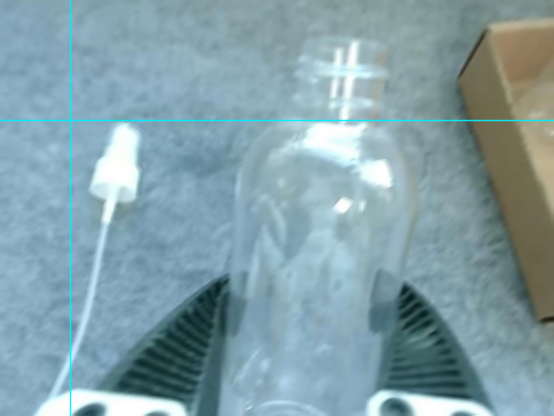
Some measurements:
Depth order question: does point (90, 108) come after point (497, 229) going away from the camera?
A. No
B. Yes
B
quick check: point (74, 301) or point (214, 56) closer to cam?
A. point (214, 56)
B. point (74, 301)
B
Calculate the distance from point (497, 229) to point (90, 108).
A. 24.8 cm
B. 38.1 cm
A
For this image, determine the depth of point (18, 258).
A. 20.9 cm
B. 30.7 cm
A
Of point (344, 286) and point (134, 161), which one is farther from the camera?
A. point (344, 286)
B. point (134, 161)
B
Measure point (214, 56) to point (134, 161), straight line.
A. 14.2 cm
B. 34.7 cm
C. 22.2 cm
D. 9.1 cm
D
